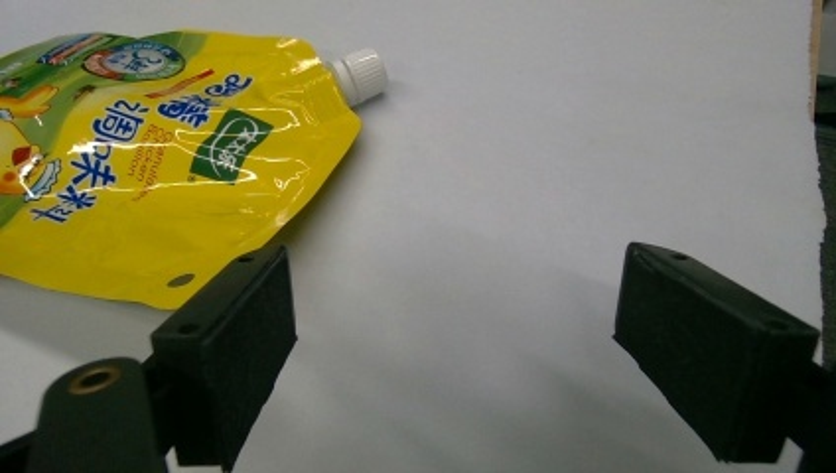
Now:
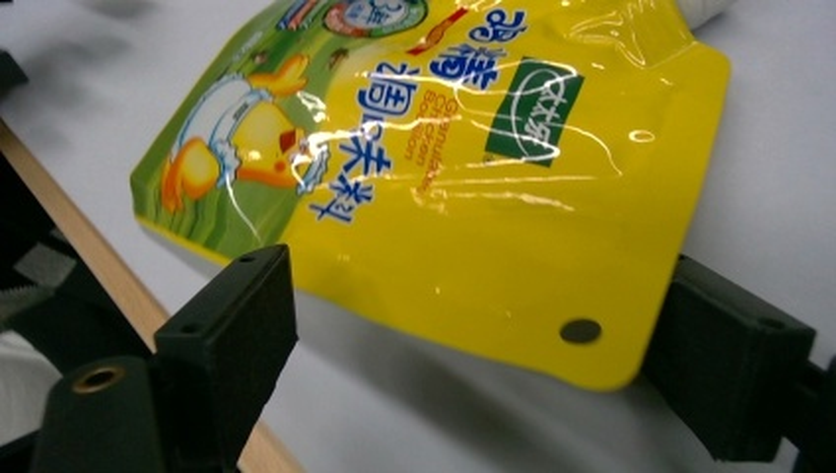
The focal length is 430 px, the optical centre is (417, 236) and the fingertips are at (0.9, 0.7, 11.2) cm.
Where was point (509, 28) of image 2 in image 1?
[237, 88]
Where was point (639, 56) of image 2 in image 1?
[314, 117]
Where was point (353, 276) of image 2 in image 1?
[44, 260]
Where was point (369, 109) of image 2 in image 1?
[101, 134]
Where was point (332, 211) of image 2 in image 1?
[50, 214]
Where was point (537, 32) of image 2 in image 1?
[250, 93]
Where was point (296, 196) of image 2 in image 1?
[23, 202]
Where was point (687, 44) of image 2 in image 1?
[345, 112]
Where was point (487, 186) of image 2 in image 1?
[188, 198]
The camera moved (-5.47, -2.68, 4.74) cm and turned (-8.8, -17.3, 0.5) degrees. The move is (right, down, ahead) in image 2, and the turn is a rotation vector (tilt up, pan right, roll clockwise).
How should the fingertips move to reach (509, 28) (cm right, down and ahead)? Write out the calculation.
In image 1: (237, 88)
Lens distortion: small
Corrected for the turn = (237, 88) rotated by (8.8, 17.3, -0.5) degrees = (368, 25)
Parallax in x = 368 - 509 = -141 px
Pixels from centre = 368 - 417 = -49 px
Depth = (focal length · move right - pixels from centre · move ahead) / parallax = (430 · (-5.47) - (-49) · 4.74) / (-141) = (-2352.1 - (-232.26)) / (-141) = -2119.84 / (-141) = 15.0 cm
Right of the camera = (x - centre x) · depth / focal length = (509 - 417) · 15.0 / 430 = 3.2 cm
Down from the camera = (y - centre y) · depth / focal length = (28 - 236) · 15.0 / 430 = -7.3 cm
From the fingertips = (right, down, depth) - fingertips = (3.2, -7.3, 15.0) - (0.9, 0.7, 11.2) = (2.3, -8.0, 3.8) cm
Would the fingertips close on that exact spot? no
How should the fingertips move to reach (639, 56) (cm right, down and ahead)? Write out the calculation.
In image 1: (314, 117)
Lens distortion: small
Corrected for the turn = (314, 117) rotated by (8.8, 17.3, -0.5) degrees = (443, 46)
Parallax in x = 443 - 639 = -196 px
Pixels from centre = 443 - 417 = 26 px
Depth = (focal length · move right - pixels from centre · move ahead) / parallax = (430 · (-5.47) - 26 · 4.74) / (-196) = (-2352.1 - 123.24) / (-196) = -2475.34 / (-196) = 12.6 cm
Right of the camera = (x - centre x) · depth / focal length = (639 - 417) · 12.6 / 430 = 6.5 cm
Down from the camera = (y - centre y) · depth / focal length = (56 - 236) · 12.6 / 430 = -5.3 cm
From the fingertips = (right, down, depth) - fingertips = (6.5, -5.3, 12.6) - (0.9, 0.7, 11.2) = (5.6, -6.0, 1.4) cm
Would the fingertips close on that exact spot? no
